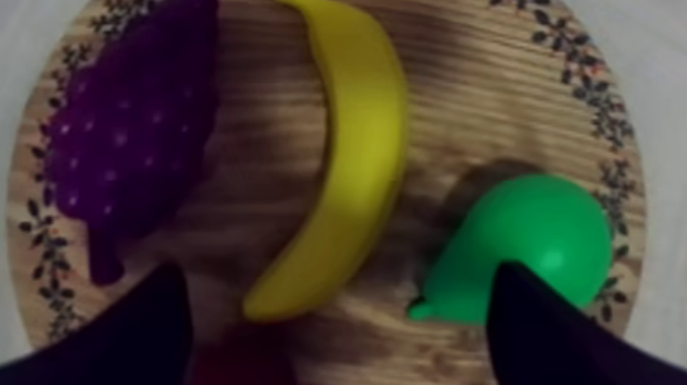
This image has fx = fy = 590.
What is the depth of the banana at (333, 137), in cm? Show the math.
True size ≈ 12.8 cm
Endpoints: (316, 306), (348, 4)
Size in the image = √((348 − 316)² + (306 − 4)²) = 304 px
Depth = focal length × true size ÷ size in the image = 590 × 12.8 ÷ 304 = 24.8 cm
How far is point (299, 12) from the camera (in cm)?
26.4
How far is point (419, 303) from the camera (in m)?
0.26
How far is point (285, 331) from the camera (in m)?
0.26
